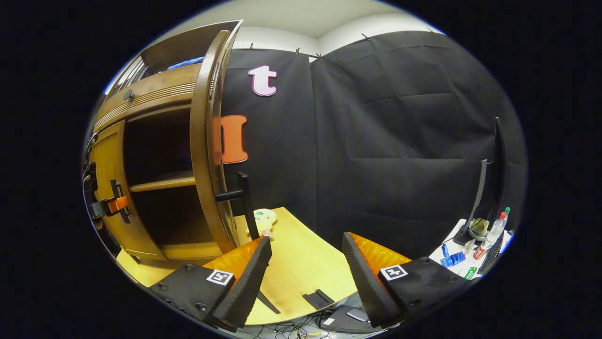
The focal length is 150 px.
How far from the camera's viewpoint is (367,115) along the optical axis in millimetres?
714

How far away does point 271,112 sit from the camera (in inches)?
34.74

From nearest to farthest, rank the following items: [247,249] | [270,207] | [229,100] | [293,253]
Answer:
[247,249], [293,253], [229,100], [270,207]

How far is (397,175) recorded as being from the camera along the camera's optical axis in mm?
625

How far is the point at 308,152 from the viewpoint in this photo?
1.002 metres

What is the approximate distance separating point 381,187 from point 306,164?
0.507 metres

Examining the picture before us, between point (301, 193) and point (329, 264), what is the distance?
2.031 ft

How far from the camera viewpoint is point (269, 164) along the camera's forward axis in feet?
3.037

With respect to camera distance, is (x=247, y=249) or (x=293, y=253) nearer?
(x=247, y=249)

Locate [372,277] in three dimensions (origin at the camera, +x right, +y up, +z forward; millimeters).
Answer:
(42, -71, 63)

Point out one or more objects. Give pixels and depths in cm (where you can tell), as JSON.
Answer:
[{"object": "wooden table", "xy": [301, 263], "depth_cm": 45.8}, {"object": "white side table", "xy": [438, 253]}, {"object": "small plush toy", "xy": [263, 219], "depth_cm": 67.4}]

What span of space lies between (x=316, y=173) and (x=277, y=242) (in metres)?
0.602

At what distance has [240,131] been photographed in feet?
2.705

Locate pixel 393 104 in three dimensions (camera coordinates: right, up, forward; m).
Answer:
(0.460, 0.392, 0.589)

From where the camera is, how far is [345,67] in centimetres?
74.5

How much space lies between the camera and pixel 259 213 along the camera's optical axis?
2.352ft

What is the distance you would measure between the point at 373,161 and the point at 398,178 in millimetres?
163

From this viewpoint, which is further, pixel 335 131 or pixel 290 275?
pixel 335 131
